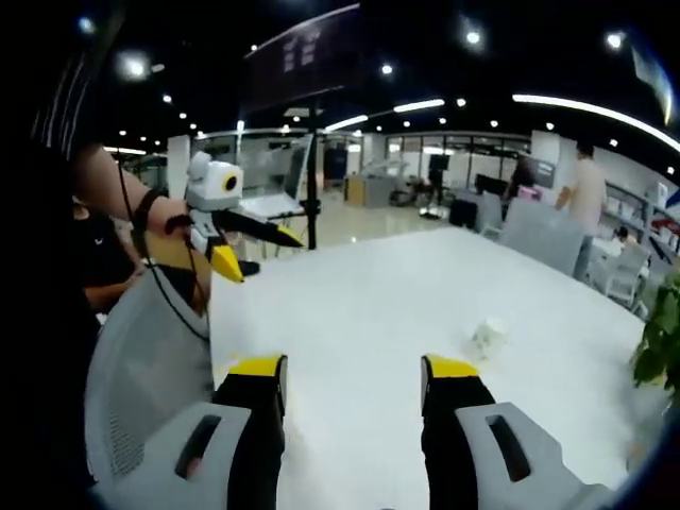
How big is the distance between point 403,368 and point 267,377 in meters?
0.30

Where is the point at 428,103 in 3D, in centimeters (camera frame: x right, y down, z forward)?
(153.6, -301.9, 343.8)

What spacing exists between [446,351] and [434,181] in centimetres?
508.1

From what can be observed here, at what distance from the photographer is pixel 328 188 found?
590.4 centimetres

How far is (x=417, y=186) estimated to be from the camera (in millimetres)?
5386

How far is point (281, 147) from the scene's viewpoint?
223.67 inches

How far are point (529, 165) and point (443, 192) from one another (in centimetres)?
297.9

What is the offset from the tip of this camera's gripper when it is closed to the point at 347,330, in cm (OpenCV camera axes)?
(-1.5, 8.1, 28.1)

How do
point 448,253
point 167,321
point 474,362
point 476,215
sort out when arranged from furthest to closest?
point 476,215, point 448,253, point 474,362, point 167,321

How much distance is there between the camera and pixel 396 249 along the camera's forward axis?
2.676 ft

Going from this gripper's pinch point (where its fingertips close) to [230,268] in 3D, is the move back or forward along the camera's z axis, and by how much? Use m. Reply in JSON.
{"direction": "forward", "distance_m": 0.079}

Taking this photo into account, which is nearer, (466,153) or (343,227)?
(343,227)

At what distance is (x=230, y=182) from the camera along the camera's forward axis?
0.895 ft

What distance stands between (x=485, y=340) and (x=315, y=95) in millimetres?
761

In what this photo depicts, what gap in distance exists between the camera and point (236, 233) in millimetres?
328

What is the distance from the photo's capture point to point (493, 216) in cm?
228.0

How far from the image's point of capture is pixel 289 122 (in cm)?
550.6

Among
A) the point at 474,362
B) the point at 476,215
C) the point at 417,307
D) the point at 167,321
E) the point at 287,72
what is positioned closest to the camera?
the point at 167,321

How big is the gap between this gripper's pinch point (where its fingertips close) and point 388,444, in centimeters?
19.2

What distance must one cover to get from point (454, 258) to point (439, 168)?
4267 millimetres

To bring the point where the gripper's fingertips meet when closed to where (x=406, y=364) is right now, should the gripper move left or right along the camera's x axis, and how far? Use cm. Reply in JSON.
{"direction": "right", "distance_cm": 8.1}

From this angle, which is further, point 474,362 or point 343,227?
point 343,227

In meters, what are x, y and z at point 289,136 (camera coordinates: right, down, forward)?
(-1.747, -3.531, 5.683)

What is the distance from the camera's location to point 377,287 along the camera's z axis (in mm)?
563

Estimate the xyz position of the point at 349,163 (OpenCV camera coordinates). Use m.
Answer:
(-0.022, -2.573, 5.711)

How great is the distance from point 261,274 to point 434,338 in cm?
46.9
